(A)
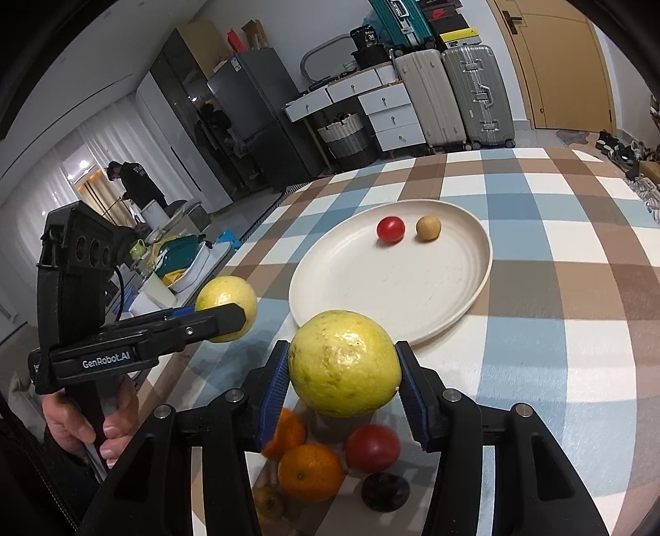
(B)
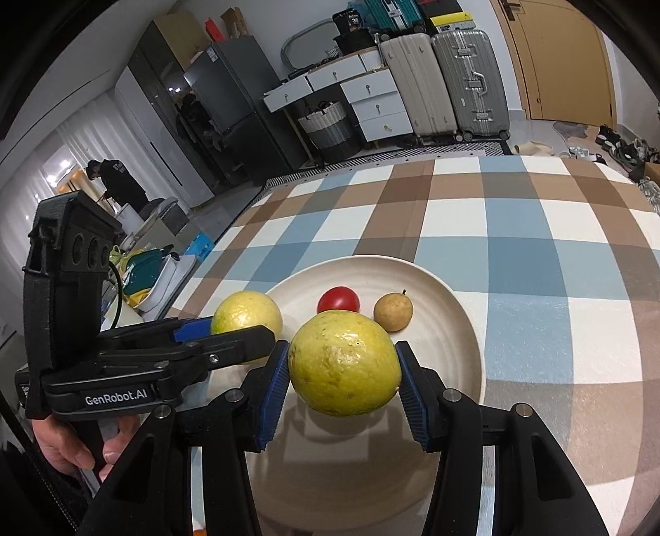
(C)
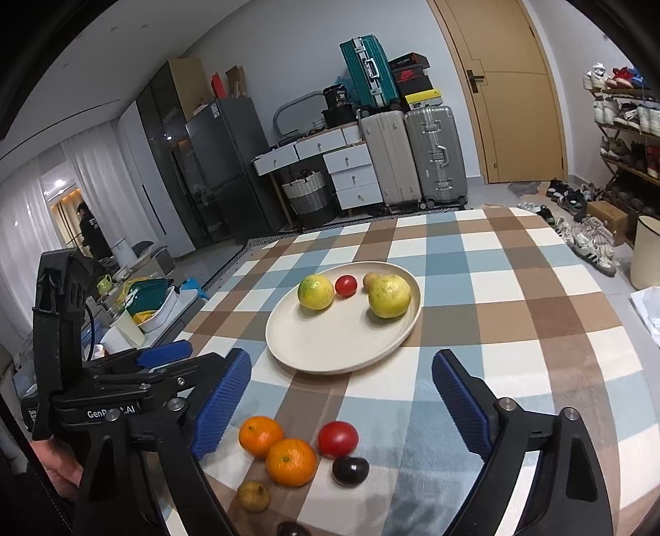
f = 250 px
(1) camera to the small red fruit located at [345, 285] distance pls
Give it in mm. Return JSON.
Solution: {"answer_mm": 349}
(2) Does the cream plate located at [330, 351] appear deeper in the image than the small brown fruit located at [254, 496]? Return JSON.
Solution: {"answer": true}
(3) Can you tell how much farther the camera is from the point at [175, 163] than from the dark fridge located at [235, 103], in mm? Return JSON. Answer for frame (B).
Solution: {"answer_mm": 991}
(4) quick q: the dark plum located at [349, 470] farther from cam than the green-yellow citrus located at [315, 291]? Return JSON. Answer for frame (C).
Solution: {"answer": false}
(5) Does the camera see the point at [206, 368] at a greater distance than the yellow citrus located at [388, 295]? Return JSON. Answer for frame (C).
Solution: {"answer": false}
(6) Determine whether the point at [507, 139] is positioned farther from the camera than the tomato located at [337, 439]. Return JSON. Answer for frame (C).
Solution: {"answer": true}
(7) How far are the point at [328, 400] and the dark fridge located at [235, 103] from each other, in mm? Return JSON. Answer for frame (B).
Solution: {"answer_mm": 2414}
